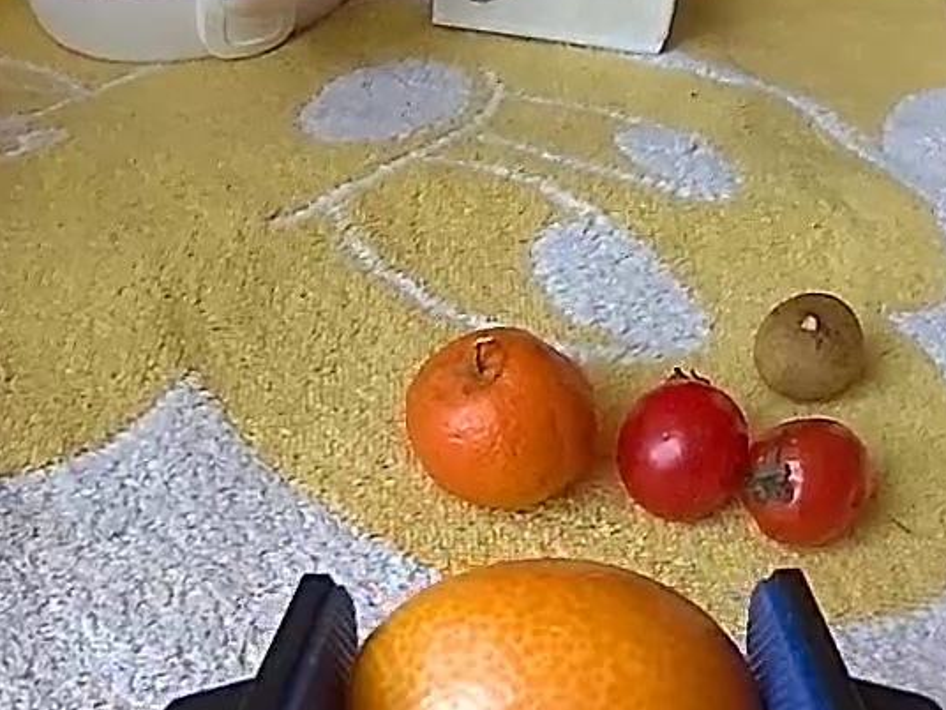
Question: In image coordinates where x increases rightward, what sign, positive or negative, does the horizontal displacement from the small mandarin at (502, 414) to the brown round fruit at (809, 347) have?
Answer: Positive

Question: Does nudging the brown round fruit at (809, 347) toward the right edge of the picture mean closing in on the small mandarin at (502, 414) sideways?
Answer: No

